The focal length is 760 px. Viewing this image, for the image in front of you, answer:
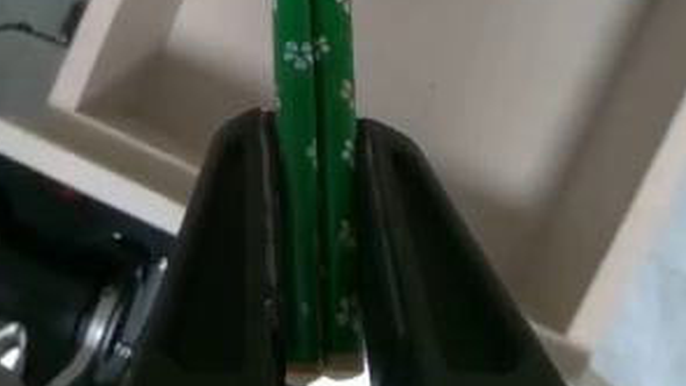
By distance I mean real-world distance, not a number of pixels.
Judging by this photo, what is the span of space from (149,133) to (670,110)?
1.128 ft

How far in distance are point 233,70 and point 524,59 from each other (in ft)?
0.731

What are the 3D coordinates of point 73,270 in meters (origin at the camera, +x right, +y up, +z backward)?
(-0.284, -0.081, -0.774)

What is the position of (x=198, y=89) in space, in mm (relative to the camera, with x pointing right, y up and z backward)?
(-115, 82, -589)

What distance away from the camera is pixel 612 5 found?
1.956ft

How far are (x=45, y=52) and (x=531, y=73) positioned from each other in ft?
1.496

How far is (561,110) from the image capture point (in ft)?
1.968

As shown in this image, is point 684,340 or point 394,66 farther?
point 684,340

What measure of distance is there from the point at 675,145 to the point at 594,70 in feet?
0.479

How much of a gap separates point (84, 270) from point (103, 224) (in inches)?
2.18

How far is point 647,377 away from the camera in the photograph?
1.002m

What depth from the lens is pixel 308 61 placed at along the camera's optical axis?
0.386 feet

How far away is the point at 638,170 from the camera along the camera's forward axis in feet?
1.595

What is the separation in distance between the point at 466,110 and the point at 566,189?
94mm

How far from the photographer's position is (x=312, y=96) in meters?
0.117

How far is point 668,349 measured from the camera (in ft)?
3.268

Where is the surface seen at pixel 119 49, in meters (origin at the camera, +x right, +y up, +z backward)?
(-0.148, 0.095, -0.486)

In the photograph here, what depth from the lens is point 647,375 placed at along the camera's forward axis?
3.286 feet

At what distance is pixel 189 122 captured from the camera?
0.592 metres

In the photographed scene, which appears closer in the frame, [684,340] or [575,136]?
[575,136]
